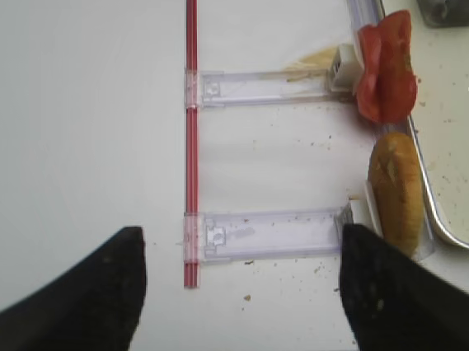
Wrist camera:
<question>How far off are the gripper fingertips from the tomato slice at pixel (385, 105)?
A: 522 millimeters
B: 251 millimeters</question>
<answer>B</answer>
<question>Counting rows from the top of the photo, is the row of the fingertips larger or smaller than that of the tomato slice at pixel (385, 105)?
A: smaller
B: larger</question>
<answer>B</answer>
